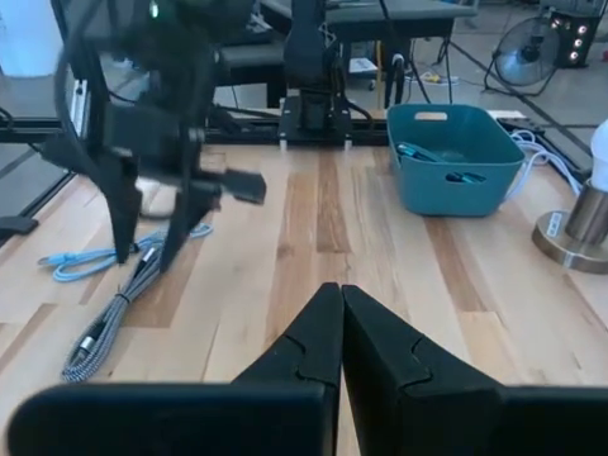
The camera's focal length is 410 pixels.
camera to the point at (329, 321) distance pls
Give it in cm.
8.1
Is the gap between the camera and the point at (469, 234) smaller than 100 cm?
Yes.
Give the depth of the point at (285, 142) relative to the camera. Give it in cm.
67.5
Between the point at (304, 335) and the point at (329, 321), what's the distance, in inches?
0.3
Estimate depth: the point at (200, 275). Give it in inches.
16.9
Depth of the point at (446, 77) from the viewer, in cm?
364.3
